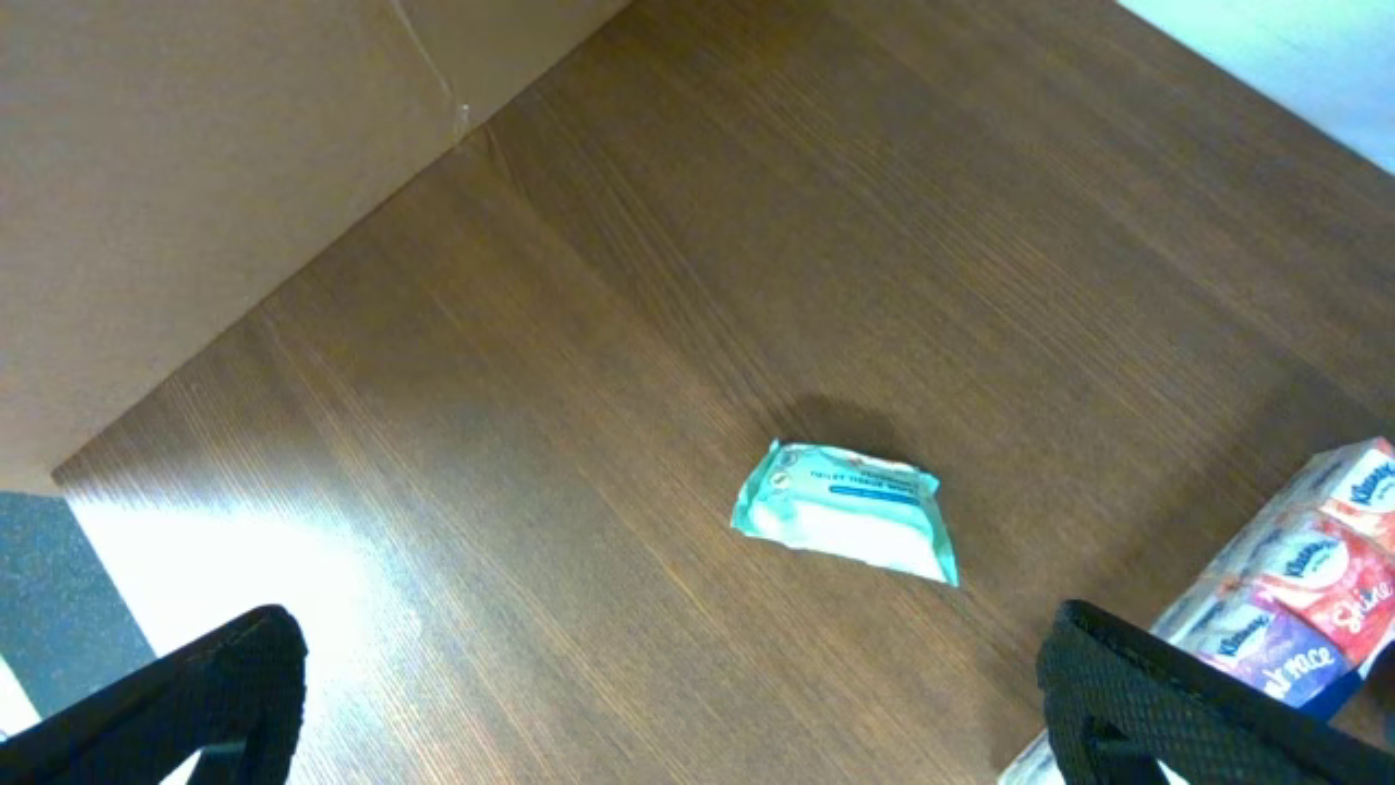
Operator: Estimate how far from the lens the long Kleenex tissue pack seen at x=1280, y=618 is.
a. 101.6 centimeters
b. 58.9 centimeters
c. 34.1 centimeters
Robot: c
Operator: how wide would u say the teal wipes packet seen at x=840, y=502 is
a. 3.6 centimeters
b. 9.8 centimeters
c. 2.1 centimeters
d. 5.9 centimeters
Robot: d
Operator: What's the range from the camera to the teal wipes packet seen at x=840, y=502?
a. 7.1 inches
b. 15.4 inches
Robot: b
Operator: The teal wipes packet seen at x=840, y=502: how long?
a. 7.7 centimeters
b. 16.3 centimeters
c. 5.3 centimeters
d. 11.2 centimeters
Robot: d
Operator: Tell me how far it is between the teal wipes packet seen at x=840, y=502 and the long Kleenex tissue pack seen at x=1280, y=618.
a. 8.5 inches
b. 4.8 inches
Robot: a
